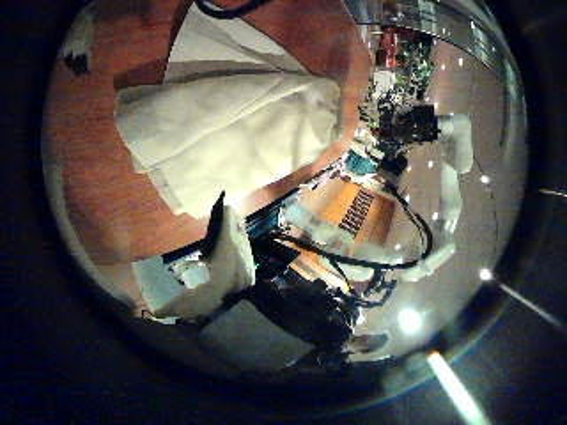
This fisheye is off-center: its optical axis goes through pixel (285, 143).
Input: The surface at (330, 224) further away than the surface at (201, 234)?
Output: Yes.
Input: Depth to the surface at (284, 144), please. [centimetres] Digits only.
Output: 24.3
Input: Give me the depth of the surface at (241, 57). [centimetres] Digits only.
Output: 14.2
